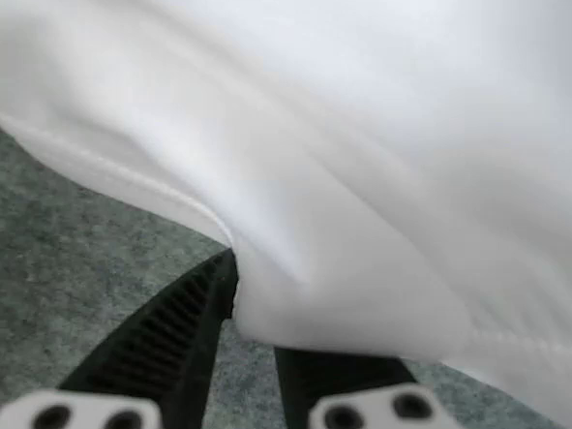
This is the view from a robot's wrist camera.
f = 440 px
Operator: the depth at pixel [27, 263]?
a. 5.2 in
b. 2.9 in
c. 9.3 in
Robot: a
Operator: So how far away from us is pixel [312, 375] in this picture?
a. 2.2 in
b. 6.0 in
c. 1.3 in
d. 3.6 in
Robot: d
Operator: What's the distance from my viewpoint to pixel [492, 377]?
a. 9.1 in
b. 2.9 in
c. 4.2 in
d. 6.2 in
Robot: d
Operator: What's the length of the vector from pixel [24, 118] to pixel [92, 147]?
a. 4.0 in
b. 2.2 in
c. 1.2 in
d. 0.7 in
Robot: d
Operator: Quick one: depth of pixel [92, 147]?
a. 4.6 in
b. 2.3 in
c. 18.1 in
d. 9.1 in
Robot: a
